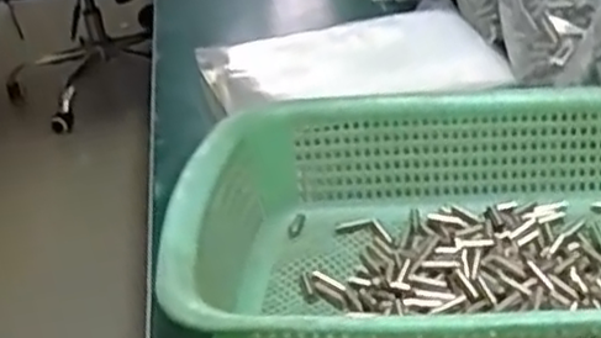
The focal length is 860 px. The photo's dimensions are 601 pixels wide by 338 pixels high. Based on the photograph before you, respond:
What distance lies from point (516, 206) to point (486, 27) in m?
0.30

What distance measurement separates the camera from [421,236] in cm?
52.0

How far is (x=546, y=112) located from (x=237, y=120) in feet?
0.62

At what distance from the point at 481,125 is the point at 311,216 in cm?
12.2

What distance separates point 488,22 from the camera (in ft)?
2.55

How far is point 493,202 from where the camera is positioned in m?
0.54

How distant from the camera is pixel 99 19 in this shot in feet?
8.51

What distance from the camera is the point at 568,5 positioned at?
66.6 cm

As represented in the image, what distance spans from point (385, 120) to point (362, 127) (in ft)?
0.05

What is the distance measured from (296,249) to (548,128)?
0.563ft

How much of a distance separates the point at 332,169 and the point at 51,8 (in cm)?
196.9

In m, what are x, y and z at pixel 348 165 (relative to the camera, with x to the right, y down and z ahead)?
(0.031, -0.002, 0.544)

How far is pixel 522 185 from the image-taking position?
537 mm

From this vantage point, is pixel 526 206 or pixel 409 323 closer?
pixel 409 323

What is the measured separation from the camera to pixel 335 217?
1.785ft

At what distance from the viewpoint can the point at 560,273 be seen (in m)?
0.46

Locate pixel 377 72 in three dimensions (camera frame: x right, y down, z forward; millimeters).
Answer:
(65, -83, 730)

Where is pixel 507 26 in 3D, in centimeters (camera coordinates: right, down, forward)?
(17.5, -12.0, 70.8)

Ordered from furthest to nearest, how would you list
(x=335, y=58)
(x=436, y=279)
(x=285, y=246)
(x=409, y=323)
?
(x=335, y=58) > (x=285, y=246) > (x=436, y=279) > (x=409, y=323)

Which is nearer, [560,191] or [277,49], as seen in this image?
[560,191]

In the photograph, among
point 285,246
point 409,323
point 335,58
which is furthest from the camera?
point 335,58

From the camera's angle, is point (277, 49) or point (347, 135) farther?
point (277, 49)

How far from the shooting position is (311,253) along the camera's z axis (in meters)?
0.51
